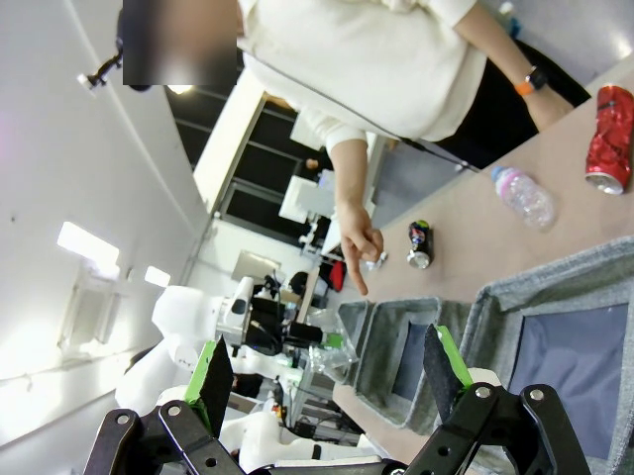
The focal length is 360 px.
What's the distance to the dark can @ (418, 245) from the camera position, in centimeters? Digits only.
79.4

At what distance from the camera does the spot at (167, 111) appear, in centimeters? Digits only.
314.8

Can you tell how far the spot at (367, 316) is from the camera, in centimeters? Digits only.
85.0

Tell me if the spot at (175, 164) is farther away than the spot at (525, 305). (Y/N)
Y

